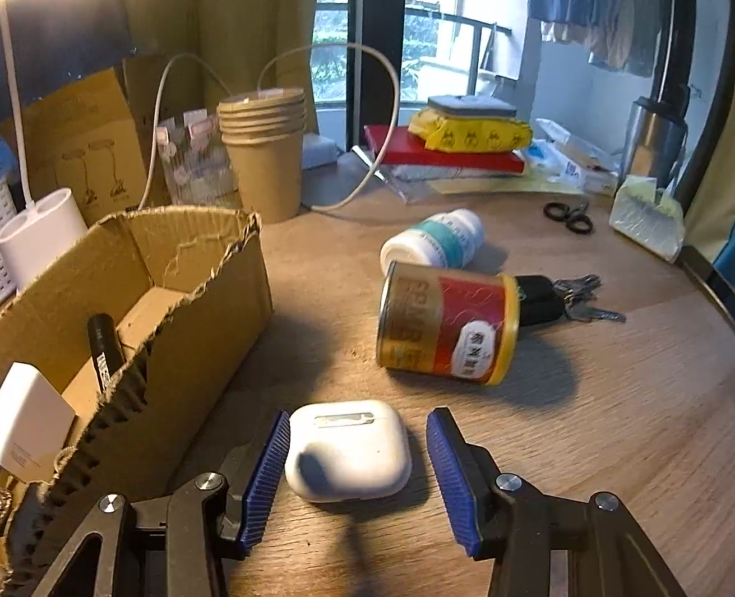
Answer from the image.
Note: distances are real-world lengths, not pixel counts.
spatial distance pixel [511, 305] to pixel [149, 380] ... 14.9 cm
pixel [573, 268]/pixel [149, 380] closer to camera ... pixel [149, 380]
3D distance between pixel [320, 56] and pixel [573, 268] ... 239.0 cm
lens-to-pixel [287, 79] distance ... 34.8 cm
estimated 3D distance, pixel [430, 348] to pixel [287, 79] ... 36.9 cm
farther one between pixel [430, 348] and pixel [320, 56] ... pixel [320, 56]
